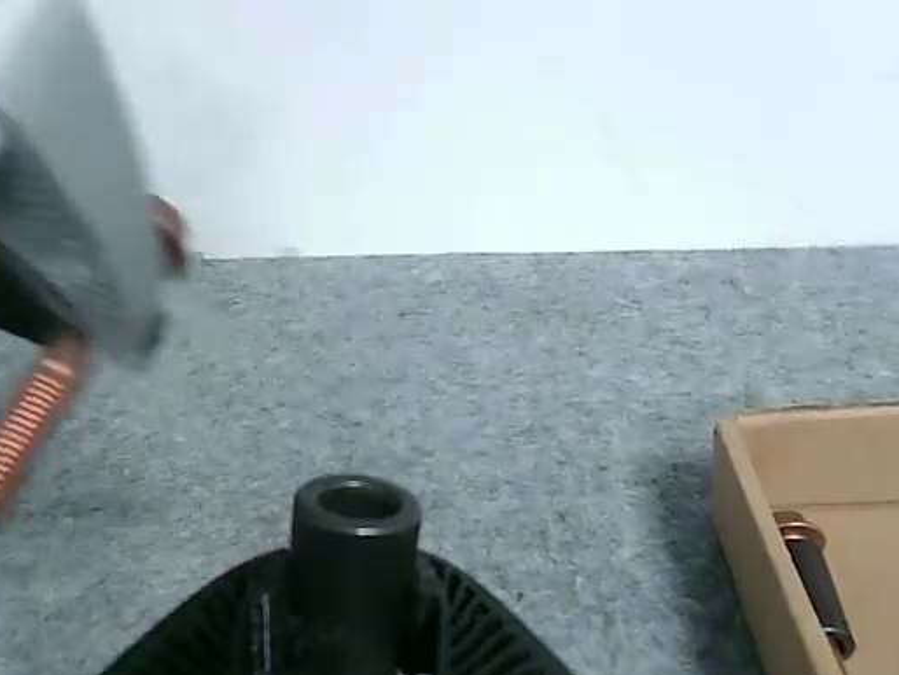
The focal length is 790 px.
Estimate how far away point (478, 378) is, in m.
0.347
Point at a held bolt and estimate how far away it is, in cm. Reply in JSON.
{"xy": [11, 439], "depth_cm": 12.9}
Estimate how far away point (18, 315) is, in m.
0.145
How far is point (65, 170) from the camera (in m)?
0.110
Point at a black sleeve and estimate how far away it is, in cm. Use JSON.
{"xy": [355, 597], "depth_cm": 11.2}
